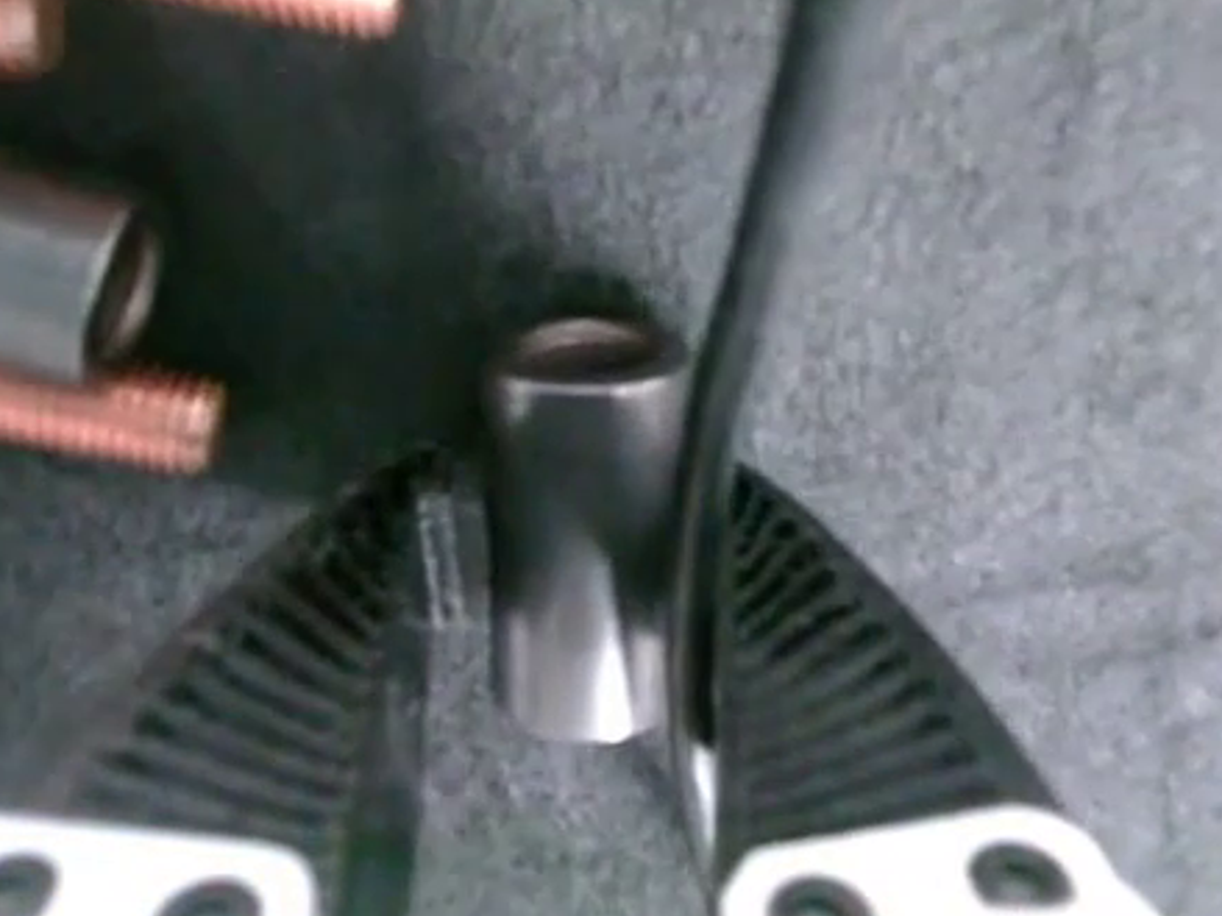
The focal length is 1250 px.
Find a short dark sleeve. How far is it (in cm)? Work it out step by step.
Position in the image: (585, 547)
Opposite edges: (561, 738), (591, 318)
Apparent size = sqrt((591 - 561)**2 + (738 - 318)**2) = 421 px
True size ~ 3.8 cm
Distance = focal length * true size / apparent size = 1250 * 3.8 / 421 = 11.3 cm
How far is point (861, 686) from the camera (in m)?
0.092
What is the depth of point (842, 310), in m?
0.112
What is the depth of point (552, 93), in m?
0.106
